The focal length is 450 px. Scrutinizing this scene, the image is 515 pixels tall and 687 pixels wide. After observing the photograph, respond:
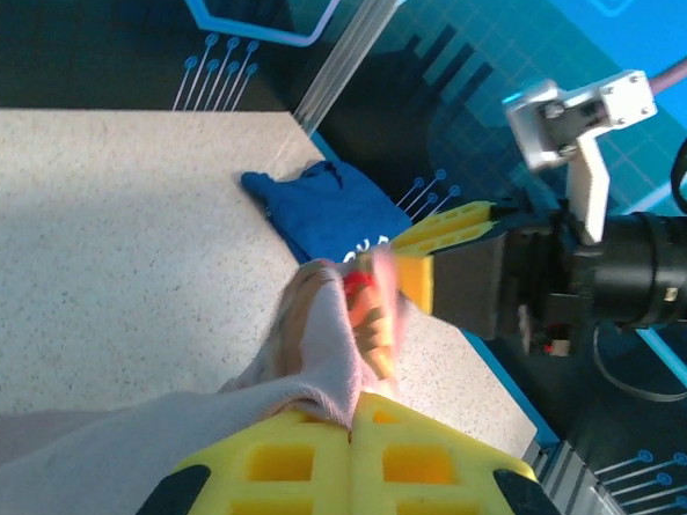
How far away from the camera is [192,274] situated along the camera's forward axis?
519 mm

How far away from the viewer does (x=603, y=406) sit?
0.669m

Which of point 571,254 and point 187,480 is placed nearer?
point 187,480

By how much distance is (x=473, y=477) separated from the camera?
0.061 m

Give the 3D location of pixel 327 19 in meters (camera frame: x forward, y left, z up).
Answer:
(0.716, 0.026, 0.383)

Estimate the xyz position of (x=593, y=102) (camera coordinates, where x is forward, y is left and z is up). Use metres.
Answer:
(0.191, -0.107, 0.067)

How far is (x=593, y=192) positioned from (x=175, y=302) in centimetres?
41.4

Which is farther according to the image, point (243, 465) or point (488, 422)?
point (488, 422)

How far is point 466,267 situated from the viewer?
0.225 metres

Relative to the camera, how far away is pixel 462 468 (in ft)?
0.209

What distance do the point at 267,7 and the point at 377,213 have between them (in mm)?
341

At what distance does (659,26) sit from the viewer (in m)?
0.530

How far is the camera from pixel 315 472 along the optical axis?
0.208 feet

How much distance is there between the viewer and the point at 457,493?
5.9 cm

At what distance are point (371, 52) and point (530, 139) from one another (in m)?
0.648

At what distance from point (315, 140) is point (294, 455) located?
0.835 meters

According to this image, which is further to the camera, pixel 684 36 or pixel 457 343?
pixel 457 343

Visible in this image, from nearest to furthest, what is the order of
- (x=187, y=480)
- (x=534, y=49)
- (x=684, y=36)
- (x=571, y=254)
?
1. (x=187, y=480)
2. (x=571, y=254)
3. (x=684, y=36)
4. (x=534, y=49)

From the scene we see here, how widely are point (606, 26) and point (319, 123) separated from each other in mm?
496

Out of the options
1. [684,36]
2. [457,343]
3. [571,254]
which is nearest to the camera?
[571,254]

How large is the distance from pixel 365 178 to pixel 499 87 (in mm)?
261

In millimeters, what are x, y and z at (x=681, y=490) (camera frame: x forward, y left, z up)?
(629, -474, -326)

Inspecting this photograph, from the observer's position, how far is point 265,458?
2.82 inches
